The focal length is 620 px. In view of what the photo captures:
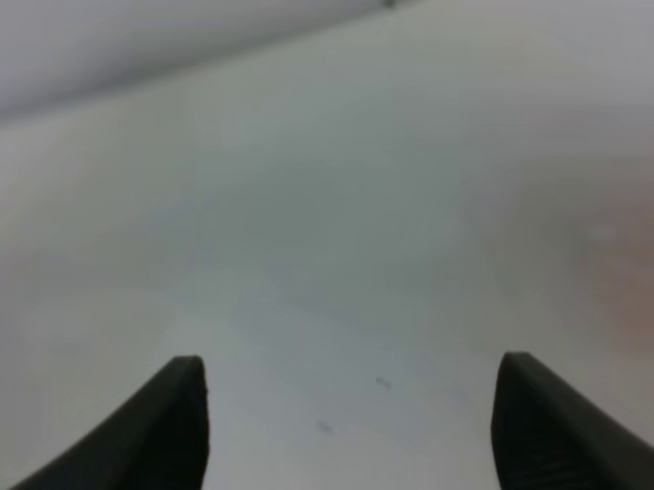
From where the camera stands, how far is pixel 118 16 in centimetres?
42.2

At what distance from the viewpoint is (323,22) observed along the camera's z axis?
0.415 m

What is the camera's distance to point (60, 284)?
37.1 centimetres

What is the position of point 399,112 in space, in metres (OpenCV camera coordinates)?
(0.040, -0.071, 0.344)

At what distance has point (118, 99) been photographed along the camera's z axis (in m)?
0.440

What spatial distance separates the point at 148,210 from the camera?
37.5 centimetres

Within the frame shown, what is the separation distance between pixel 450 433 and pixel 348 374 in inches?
2.03

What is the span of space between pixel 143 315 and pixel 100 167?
0.410 feet

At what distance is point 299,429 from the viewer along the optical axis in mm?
277

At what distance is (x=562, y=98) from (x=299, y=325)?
0.171 meters

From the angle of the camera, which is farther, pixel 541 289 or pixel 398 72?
pixel 398 72

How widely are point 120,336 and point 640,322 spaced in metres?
0.252

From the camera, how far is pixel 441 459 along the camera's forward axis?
0.824 feet

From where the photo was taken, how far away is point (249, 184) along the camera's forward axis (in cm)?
35.7

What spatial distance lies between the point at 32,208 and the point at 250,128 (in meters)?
0.160

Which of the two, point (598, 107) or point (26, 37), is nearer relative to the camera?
point (598, 107)

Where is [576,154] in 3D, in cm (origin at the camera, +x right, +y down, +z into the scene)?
(11.7, -4.1, 29.3)

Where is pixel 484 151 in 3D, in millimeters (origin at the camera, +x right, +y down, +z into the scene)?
(79, -45, 311)

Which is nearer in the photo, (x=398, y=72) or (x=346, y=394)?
(x=346, y=394)

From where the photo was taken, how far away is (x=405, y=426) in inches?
10.32

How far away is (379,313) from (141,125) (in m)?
0.225
